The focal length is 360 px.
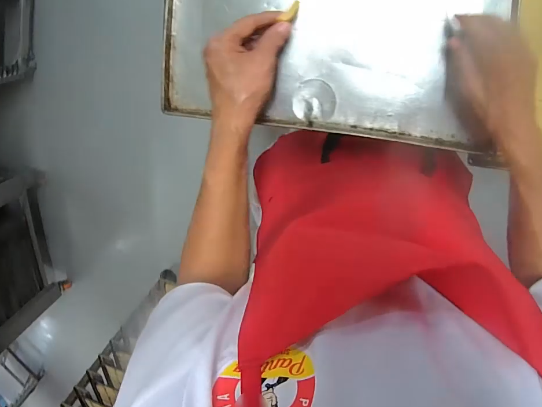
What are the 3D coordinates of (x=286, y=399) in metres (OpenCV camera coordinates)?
(0.008, 0.115, 0.187)

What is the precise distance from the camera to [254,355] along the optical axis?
0.220 m

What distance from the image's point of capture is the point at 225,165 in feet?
1.197

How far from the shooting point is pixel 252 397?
0.636 feet

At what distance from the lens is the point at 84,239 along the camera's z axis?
2.227 metres

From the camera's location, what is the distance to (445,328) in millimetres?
205

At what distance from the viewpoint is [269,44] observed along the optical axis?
34.8 cm

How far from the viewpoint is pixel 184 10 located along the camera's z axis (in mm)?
403

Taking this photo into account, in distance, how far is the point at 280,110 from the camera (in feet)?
1.458

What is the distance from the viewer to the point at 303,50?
0.413 metres
